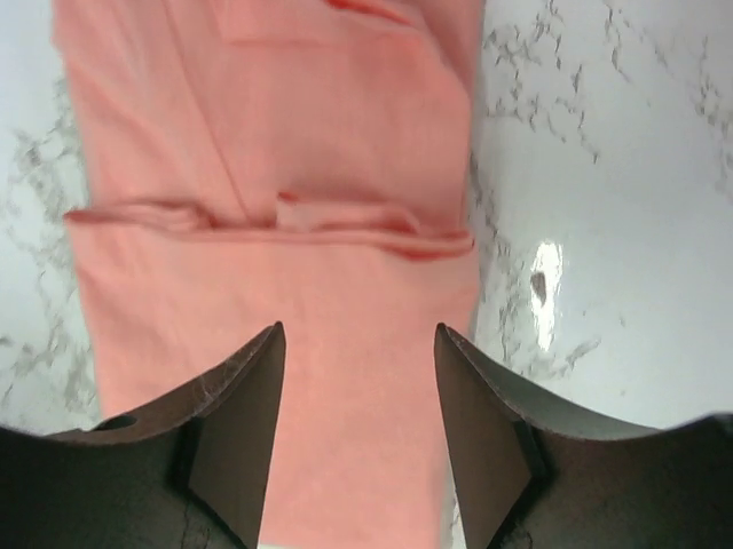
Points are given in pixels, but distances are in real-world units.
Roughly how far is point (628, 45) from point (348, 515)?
0.264 meters

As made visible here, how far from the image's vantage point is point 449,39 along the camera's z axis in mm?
193

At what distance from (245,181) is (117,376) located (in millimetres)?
147

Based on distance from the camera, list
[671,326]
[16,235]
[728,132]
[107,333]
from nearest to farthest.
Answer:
[728,132], [671,326], [107,333], [16,235]

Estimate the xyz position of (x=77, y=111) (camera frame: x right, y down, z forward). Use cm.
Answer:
(-16.2, -9.3, 25.0)

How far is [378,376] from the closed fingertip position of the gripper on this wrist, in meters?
0.091

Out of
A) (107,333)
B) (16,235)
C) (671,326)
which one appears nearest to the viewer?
(671,326)

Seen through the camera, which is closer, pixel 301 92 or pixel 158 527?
pixel 158 527

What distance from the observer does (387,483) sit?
243mm

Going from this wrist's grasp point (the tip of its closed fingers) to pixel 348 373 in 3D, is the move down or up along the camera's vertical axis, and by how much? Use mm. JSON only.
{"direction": "down", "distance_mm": 30}

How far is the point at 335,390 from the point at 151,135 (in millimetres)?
169

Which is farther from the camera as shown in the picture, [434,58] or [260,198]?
[260,198]

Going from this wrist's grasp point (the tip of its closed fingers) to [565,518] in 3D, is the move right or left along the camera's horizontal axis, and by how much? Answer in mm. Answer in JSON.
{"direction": "right", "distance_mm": 29}

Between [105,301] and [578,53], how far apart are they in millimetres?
275

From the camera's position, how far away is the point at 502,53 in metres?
0.193

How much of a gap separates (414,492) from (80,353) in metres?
0.236

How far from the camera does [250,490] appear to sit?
4.10 inches

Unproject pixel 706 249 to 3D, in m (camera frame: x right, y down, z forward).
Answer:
(0.149, -0.011, 0.193)

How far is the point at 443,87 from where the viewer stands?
0.198m

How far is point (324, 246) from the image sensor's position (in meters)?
0.216

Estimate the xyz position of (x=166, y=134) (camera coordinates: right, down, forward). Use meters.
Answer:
(-0.105, -0.075, 0.236)

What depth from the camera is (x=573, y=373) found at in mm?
221

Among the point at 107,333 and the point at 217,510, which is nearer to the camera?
the point at 217,510

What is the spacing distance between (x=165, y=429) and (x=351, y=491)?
0.660 feet

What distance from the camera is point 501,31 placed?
0.627 feet

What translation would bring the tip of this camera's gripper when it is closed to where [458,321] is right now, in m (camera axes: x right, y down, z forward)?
(0.048, 0.002, 0.069)

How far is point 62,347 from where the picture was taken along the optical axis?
30.3 cm
